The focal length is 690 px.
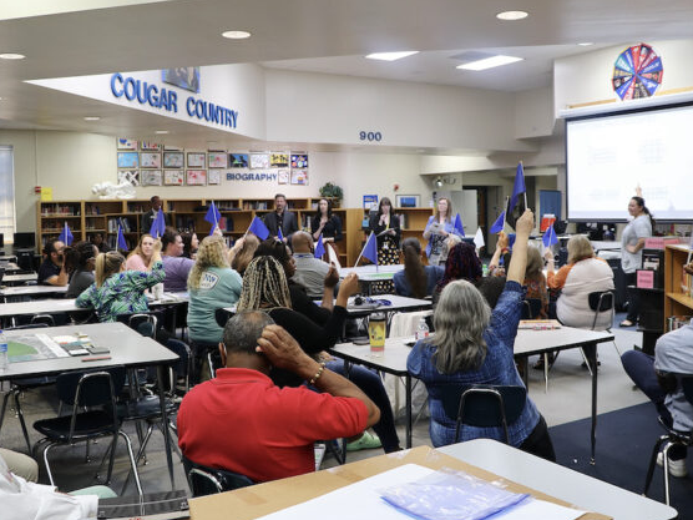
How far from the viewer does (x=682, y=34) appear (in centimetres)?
460

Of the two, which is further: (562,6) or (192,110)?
(192,110)

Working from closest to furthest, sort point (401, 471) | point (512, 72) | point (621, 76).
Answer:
point (401, 471), point (621, 76), point (512, 72)

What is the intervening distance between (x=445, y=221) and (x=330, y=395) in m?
8.03

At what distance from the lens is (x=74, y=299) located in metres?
7.07

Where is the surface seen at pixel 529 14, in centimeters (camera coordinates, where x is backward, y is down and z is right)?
(-407, -147, 109)

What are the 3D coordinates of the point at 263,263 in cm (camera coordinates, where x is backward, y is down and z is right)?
(-390, 2, -47)

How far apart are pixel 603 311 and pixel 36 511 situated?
19.1ft

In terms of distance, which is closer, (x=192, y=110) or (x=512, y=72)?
(x=192, y=110)

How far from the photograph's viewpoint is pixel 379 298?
6.61 metres

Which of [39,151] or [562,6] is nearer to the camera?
[562,6]

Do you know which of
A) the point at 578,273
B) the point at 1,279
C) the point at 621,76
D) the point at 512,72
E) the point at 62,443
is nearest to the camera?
the point at 62,443

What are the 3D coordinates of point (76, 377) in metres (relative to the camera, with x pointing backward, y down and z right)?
(-3.72, 0.63, -1.44)

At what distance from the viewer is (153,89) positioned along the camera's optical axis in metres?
8.23

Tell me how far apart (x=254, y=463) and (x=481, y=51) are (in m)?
10.2

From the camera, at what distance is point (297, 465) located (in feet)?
7.11

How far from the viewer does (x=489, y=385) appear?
324cm

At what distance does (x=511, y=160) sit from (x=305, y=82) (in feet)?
18.2

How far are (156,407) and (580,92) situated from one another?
31.1ft

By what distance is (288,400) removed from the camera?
2.10 meters

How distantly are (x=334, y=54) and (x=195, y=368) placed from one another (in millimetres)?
2975

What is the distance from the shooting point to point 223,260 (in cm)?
603

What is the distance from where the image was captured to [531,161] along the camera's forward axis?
1506 cm
